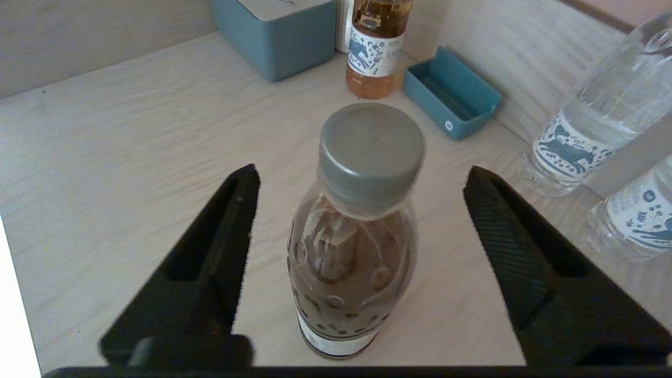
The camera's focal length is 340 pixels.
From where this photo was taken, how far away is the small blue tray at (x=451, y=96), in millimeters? 437 mm
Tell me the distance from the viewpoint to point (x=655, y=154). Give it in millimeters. 309 mm
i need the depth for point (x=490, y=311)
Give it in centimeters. 29.5 cm
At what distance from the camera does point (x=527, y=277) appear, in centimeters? 8.5 cm
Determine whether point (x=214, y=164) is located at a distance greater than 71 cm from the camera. nope
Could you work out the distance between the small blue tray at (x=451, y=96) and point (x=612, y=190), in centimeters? 20.5 cm
